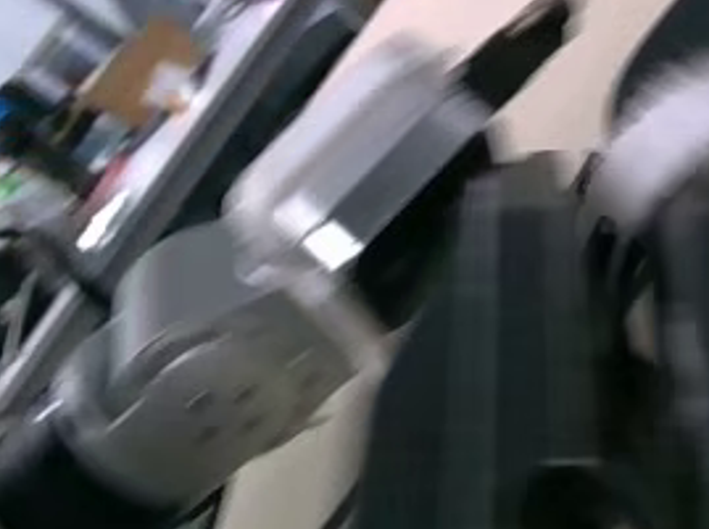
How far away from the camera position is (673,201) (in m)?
0.077

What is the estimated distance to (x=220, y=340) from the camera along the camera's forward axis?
28.5 cm

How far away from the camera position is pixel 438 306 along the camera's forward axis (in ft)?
0.243

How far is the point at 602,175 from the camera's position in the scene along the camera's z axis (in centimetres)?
8.0

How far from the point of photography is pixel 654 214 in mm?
77

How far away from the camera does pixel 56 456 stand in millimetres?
310

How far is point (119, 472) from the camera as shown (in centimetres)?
30.3

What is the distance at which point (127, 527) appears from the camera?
31.9 cm

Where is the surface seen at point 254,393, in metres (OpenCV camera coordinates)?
(-0.026, 0.034, 0.295)

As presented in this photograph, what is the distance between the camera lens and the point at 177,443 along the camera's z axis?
0.978 feet
